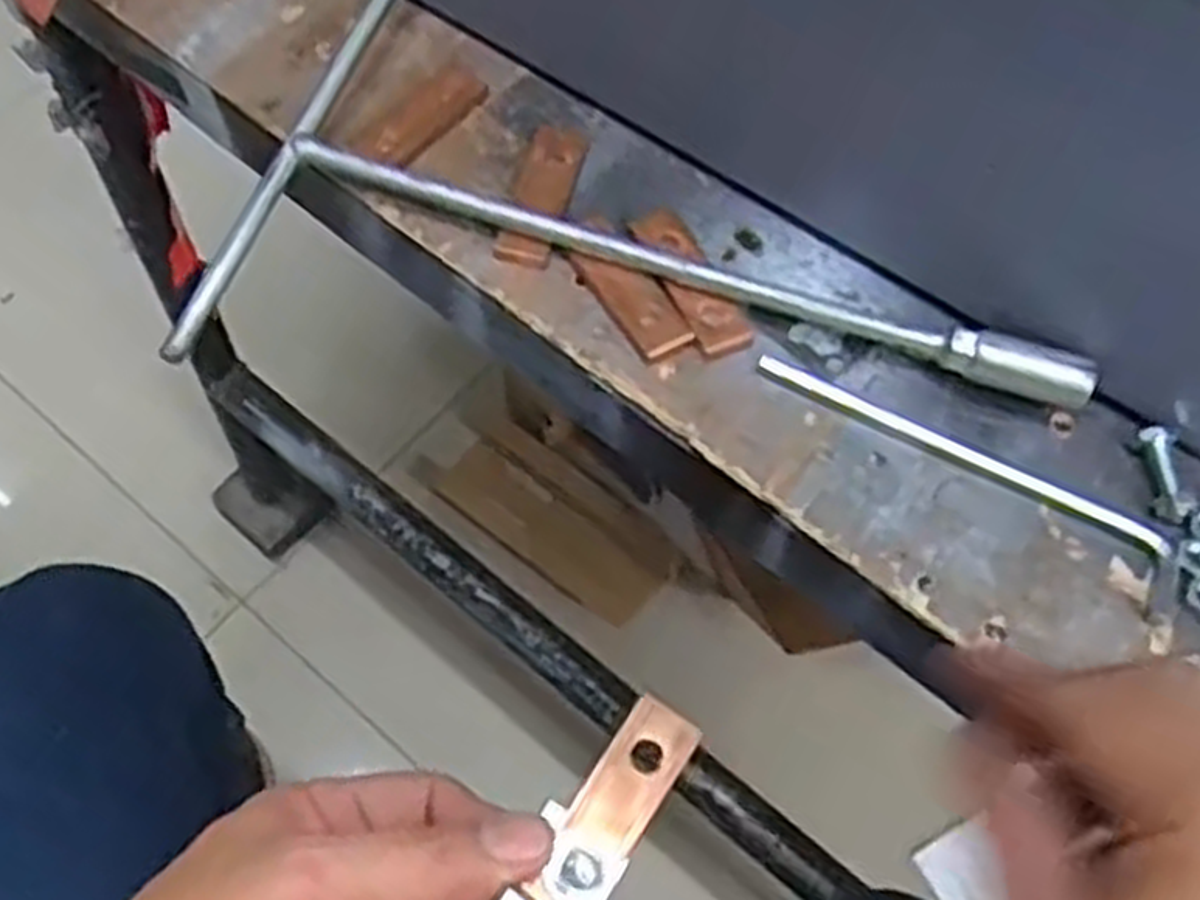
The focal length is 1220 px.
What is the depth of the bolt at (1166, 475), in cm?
39.4
